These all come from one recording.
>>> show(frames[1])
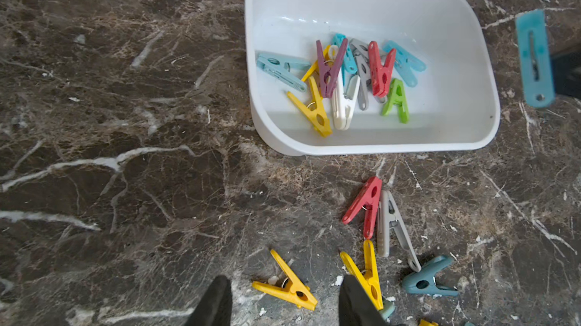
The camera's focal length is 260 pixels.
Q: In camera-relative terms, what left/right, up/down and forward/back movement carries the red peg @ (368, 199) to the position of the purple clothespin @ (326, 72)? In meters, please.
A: left 0.040 metres, up 0.114 metres and back 0.004 metres
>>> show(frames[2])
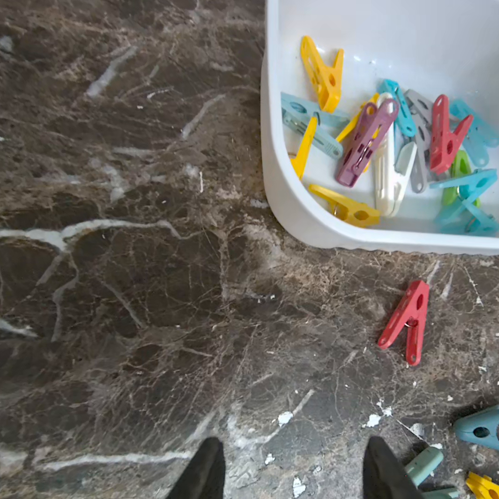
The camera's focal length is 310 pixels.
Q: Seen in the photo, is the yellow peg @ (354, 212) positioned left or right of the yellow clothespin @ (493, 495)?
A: left
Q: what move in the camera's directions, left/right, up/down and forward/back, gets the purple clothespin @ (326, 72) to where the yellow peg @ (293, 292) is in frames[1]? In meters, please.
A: left 0.033 metres, down 0.179 metres and back 0.033 metres
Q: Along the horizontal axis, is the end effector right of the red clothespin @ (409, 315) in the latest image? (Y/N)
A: N
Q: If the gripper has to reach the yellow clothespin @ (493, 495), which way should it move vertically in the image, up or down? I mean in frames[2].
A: down
